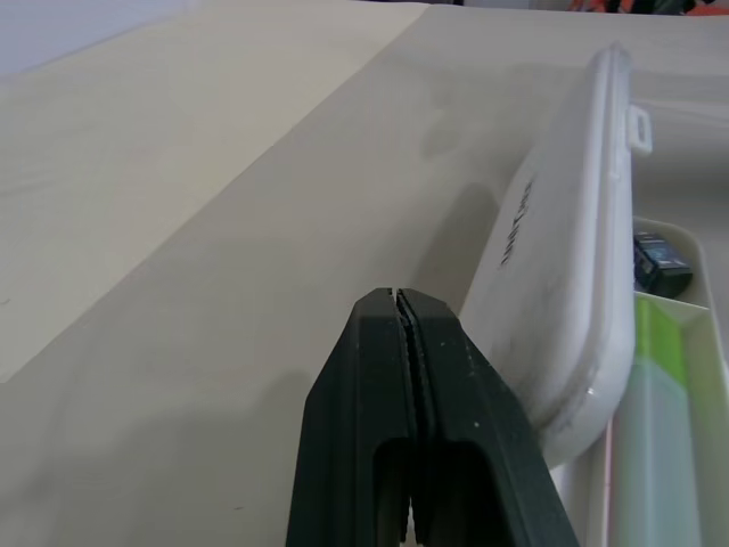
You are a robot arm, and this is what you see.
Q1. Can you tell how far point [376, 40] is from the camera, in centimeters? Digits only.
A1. 55.3

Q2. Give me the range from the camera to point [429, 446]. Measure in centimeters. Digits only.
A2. 5.9

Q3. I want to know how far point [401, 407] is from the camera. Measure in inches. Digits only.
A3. 2.4

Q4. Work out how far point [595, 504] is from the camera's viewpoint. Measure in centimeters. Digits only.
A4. 14.1

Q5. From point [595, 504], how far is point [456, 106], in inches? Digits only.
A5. 13.4

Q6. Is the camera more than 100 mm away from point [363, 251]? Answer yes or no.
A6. Yes

